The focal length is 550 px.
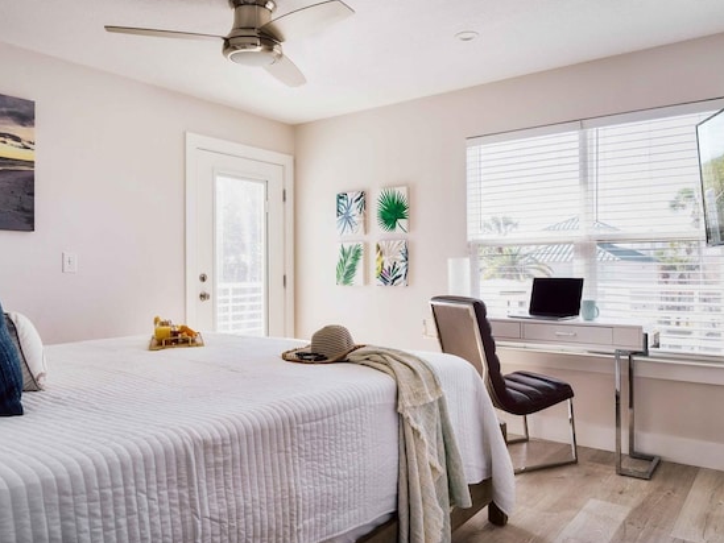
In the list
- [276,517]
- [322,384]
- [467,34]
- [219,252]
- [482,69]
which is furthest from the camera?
[219,252]

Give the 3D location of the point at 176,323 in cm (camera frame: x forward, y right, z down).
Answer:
(397, -133, 37)

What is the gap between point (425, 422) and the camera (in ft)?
6.04

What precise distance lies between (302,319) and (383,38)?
2578mm

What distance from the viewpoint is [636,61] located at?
10.6ft

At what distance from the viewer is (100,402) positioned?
1.54 metres

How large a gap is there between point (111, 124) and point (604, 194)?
3.16 m

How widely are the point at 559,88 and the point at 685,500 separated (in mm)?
2461

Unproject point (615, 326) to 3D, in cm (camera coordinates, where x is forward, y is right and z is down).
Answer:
(289, 135, 29)

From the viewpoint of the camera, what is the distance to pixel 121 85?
12.0ft

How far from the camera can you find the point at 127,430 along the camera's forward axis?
126cm

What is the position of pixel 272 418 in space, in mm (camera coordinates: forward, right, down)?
(1442, -233, 383)

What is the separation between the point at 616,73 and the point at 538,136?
576mm

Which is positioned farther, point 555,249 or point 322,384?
point 555,249

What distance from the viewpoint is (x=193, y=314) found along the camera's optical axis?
4.07m

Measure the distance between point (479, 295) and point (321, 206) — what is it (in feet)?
5.36

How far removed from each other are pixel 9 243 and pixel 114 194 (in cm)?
69

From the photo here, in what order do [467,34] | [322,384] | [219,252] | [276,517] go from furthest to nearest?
[219,252] → [467,34] → [322,384] → [276,517]

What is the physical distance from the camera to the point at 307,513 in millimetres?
1467

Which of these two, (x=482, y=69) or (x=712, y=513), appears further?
(x=482, y=69)

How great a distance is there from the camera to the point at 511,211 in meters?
3.72

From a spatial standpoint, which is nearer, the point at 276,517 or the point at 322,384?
the point at 276,517

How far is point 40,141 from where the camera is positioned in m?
3.27
